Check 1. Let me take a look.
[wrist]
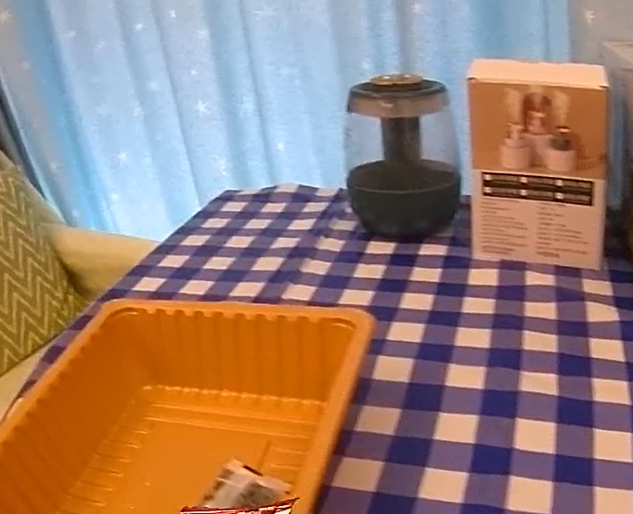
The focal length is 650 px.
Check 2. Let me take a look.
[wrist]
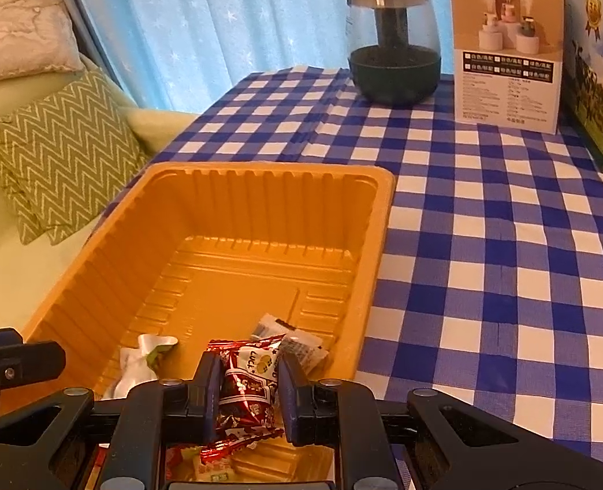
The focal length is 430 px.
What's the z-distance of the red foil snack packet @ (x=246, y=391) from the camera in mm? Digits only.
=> 128
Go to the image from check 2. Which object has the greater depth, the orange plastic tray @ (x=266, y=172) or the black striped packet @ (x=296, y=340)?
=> orange plastic tray
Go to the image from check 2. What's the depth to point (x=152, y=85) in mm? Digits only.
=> 1272
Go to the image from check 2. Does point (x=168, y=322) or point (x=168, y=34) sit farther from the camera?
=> point (x=168, y=34)
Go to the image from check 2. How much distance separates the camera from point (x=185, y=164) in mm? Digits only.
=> 367
